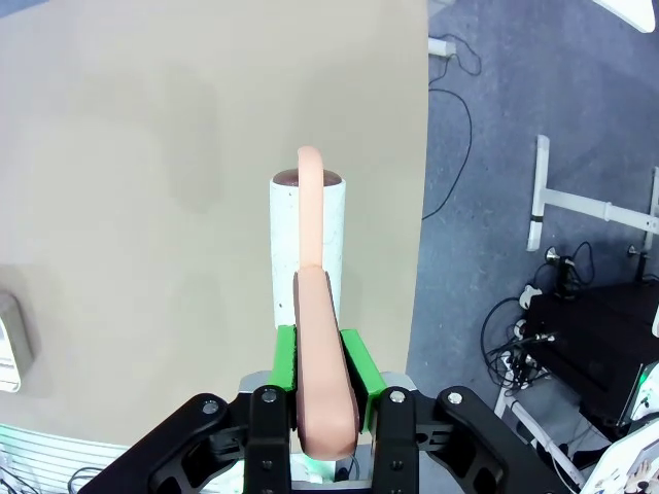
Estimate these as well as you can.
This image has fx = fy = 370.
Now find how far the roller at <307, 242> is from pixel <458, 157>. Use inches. 52.7
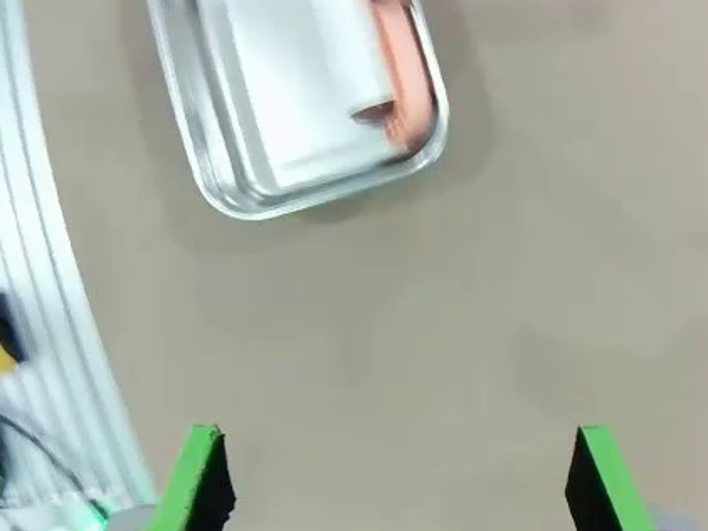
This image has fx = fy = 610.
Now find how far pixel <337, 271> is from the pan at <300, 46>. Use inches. 5.2
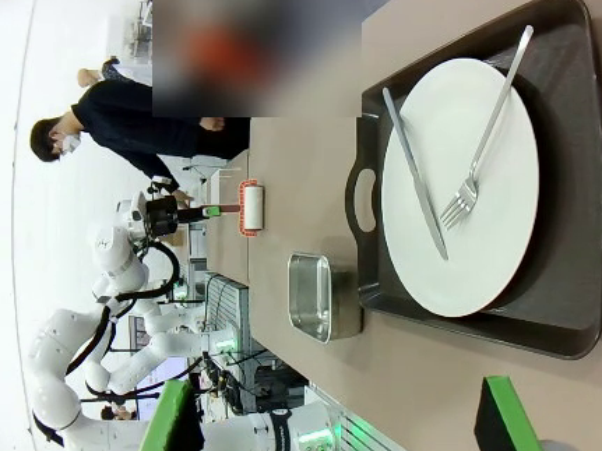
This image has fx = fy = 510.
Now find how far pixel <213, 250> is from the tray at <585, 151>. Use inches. 112.4
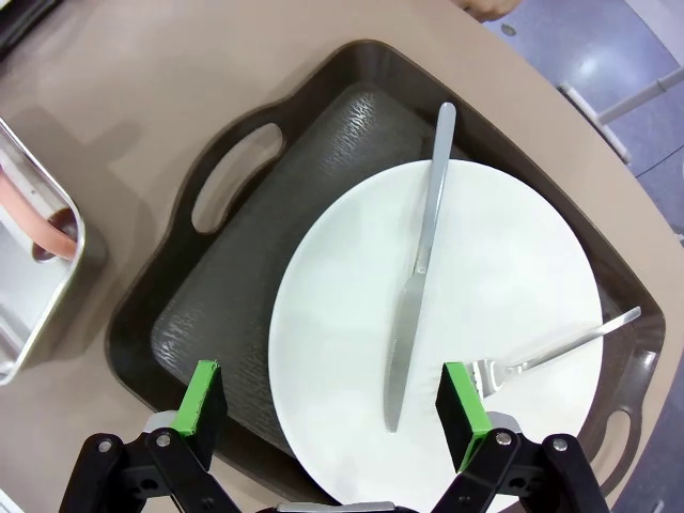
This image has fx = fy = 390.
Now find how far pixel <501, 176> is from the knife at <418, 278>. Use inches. 3.8
